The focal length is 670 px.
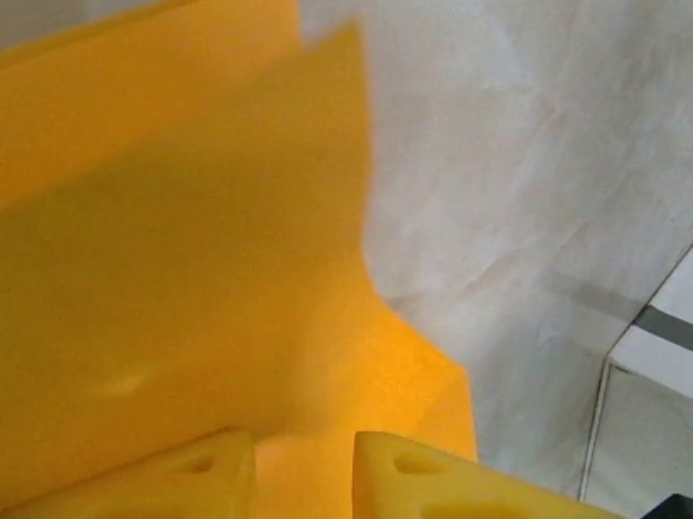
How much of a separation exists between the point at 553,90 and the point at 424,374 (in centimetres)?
5.9

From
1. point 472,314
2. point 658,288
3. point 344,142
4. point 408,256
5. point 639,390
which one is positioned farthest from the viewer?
point 658,288

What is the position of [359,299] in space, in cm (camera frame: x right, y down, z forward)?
(0.2, 0.6, 10.1)

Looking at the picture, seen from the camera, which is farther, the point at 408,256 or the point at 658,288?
the point at 658,288

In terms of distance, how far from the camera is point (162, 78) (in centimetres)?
6.1

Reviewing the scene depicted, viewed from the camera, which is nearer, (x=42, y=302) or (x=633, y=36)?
(x=42, y=302)

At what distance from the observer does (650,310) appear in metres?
0.245

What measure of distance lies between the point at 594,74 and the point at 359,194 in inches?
2.93

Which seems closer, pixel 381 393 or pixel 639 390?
pixel 381 393

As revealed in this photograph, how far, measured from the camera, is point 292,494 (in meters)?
0.104

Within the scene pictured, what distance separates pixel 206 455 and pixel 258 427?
0.012m

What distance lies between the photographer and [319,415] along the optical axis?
0.102 meters

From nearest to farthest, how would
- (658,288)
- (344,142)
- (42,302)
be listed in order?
(42,302) < (344,142) < (658,288)

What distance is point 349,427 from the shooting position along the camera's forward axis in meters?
0.108

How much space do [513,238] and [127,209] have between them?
0.305ft

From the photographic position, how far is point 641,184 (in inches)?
7.58

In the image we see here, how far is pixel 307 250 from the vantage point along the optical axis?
0.087m

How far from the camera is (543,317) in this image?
171 millimetres

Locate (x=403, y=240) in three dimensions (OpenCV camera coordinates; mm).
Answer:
(9, -3, 107)

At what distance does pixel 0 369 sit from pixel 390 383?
68 millimetres

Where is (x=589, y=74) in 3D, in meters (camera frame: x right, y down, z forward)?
(0.050, -0.038, 0.138)

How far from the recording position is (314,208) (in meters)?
0.085

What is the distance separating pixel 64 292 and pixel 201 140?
0.067 feet
